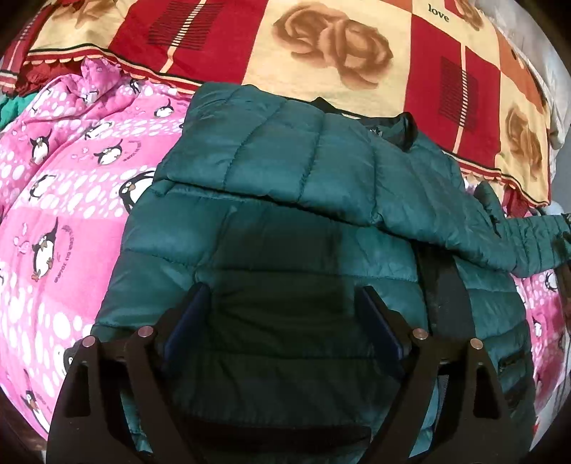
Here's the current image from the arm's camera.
How far away from the viewer does point <193, 260> sit (millimeters)? 99
Give a pixel on the dark green quilted jacket, and its distance along the optical axis in millimeters. <286, 199>, 129 millimeters
How far is point <179, 142> from where the picture was taken (millimeters)? 140
